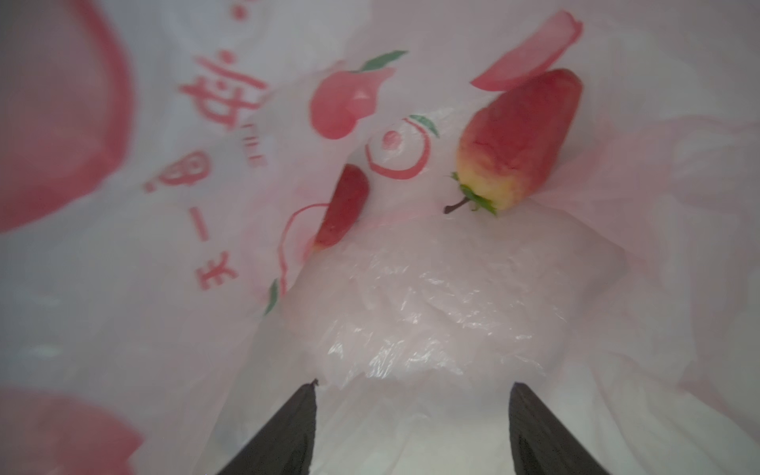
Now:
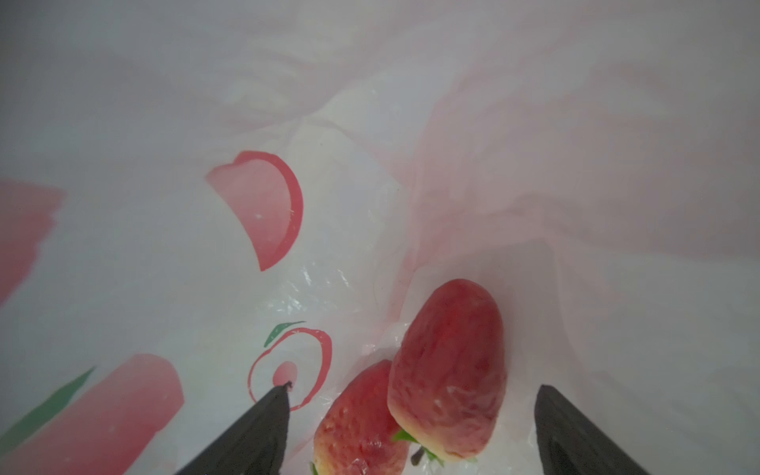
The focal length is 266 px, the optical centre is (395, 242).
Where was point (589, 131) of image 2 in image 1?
[645, 168]
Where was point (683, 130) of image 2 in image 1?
[706, 191]
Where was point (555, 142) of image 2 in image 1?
[617, 166]
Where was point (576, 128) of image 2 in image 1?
[636, 162]
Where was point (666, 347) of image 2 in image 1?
[649, 334]
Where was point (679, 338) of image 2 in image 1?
[659, 330]
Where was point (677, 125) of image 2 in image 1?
[703, 187]
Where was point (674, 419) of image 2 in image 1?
[639, 383]
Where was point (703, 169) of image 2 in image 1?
[710, 222]
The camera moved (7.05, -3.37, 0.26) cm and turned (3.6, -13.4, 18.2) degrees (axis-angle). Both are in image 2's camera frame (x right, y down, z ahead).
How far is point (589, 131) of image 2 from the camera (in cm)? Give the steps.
Match in image 1: (645, 168)
Lens distortion: small
Corrected for the turn = (645, 168) rotated by (-3.6, 13.4, -18.2) degrees = (737, 62)
Disparity in x = 737 − 589 = 148 px
Pixels from centre = 737 − 395 = 342 px
Depth = (focal length × move right − pixels from centre × move ahead) ÷ disparity = (266 × 7.05 − 342 × 0.26) ÷ 148 = (1875.3 − 88.92) ÷ 148 = 1786.38 ÷ 148 = 12.1 cm
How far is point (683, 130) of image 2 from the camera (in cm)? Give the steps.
Match in image 1: (706, 191)
Lens distortion: small
Corrected for the turn = (706, 191) rotated by (-3.6, 13.4, -18.2) degrees = (851, 51)
Disparity in x = 851 − 683 = 168 px
Pixels from centre = 851 − 395 = 456 px
Depth = (focal length × move right − pixels from centre × move ahead) ÷ disparity = (266 × 7.05 − 456 × 0.26) ÷ 168 = (1875.3 − 118.56) ÷ 168 = 1756.74 ÷ 168 = 10.5 cm
